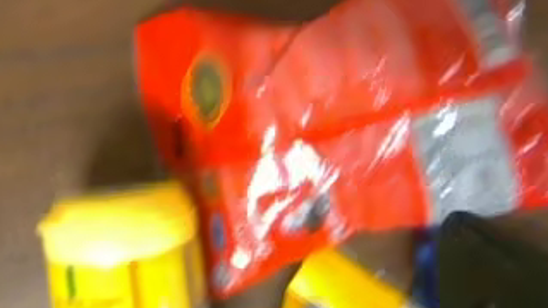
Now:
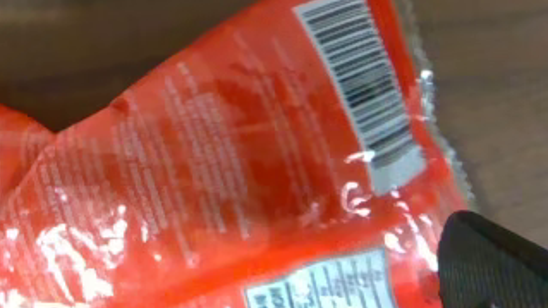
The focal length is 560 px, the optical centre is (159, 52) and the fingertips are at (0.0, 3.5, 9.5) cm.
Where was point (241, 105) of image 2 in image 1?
[403, 16]
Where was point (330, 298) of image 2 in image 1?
[462, 131]
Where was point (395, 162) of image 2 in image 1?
[497, 52]
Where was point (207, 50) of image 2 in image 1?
out of view
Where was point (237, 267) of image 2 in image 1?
[406, 106]
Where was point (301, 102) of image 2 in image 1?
[439, 16]
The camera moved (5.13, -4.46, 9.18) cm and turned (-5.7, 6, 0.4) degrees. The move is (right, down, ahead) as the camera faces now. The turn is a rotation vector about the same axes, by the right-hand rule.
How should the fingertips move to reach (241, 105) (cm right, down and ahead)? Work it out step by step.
Match in image 1: (403, 16)
Lens distortion: small
Without the rotation = (403, 16) rotated by (5.7, -6, -0.4) degrees = (338, -39)
Shift in y = -39 - 105 = -144 px
Pixels from centre = -39 - 52 = -91 px
Depth = (focal length * move down - pixels from centre * move ahead) / shift = (560 * (-4.46) - (-91) * 9.18) / (-144) = (-2497.6 - (-835.38)) / (-144) = -1662.22 / (-144) = 11.5 cm
Right of the camera = (x - centre x) * depth / focal length = (241 - 159) * 11.5 / 560 = 1.7 cm
Down from the camera = (y - centre y) * depth / focal length = (105 - 52) * 11.5 / 560 = 1.1 cm
Offset = (right, down, depth) - fingertips = (1.7, 1.1, 11.5) - (0.0, 3.5, 9.5) = (1.7, -2.4, 2.0) cm
Would the fingertips close on that exact spot? no
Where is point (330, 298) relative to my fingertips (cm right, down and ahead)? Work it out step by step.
Match in image 1: (462, 131)
Lens distortion: small
Without the rotation = (462, 131) rotated by (5.7, -6, -0.4) degrees = (388, 71)
Shift in y = 71 - 298 = -227 px
Pixels from centre = 71 - 52 = 19 px
Depth = (focal length * move down - pixels from centre * move ahead) / shift = (560 * (-4.46) - 19 * 9.18) / (-227) = (-2497.6 - 174.42) / (-227) = -2672.02 / (-227) = 11.8 cm
Right of the camera = (x - centre x) * depth / focal length = (330 - 159) * 11.8 / 560 = 3.6 cm
Down from the camera = (y - centre y) * depth / focal length = (298 - 52) * 11.8 / 560 = 5.2 cm
Offset = (right, down, depth) - fingertips = (3.6, 5.2, 11.8) - (0.0, 3.5, 9.5) = (3.6, 1.7, 2.3) cm
Would the fingertips close on that exact spot? no
